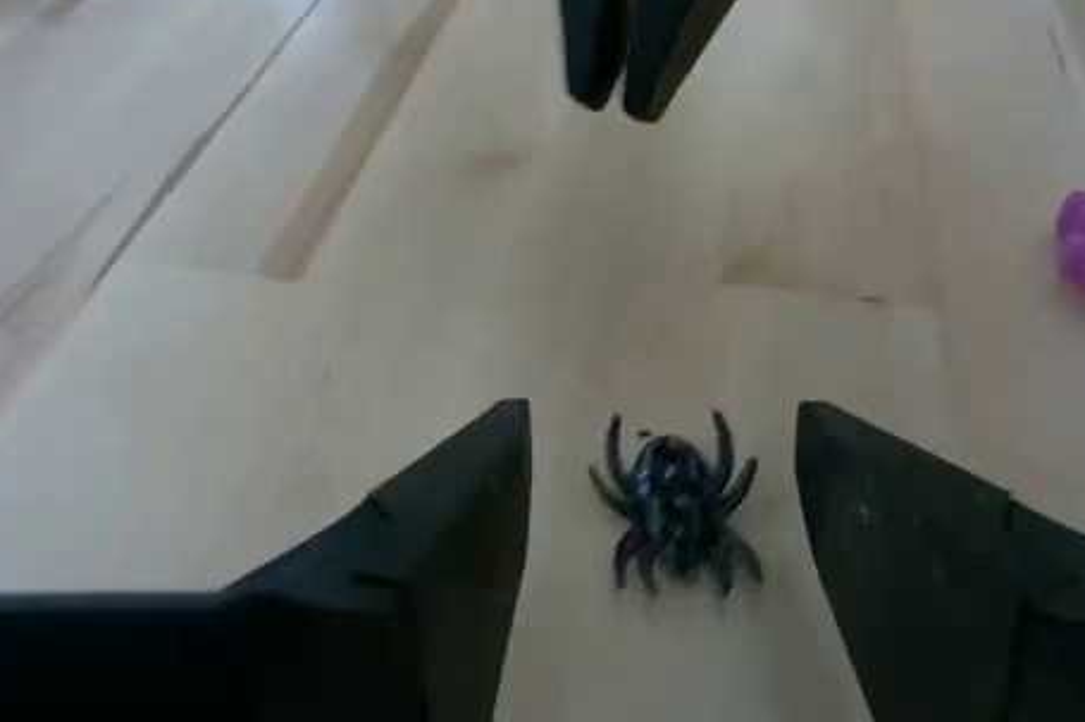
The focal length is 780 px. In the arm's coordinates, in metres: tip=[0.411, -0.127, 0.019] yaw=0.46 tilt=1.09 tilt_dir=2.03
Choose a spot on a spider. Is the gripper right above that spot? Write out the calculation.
Spider: pixel (666, 496)
Where the gripper would land: (657, 505)
Offset right in the picture ≈ 0.001 m
Offset up in the picture ≈ 0.002 m
Picture right, in the arm's axes = (cos(yaw), sin(yaw)) = (cos(0.46), sin(0.46)) = (0.896, 0.444)
Picture up, in the arm's axes = (-sin(yaw), cos(yaw)) = (-0.444, 0.896)
Move = offset right × picture right + offset up × picture up = 0.001 × (0.896, 0.444) + 0.002 × (-0.444, 0.896) = (0.000, 0.002) m
Target = tip + move = (0.411, -0.127) + (0.000, 0.002) = (0.411, -0.125) m
Length of the move = √(0.000² + 0.002²) = 0.002 m
Lined up (within 0.02 m)? 0.002 < 0.02, so yes
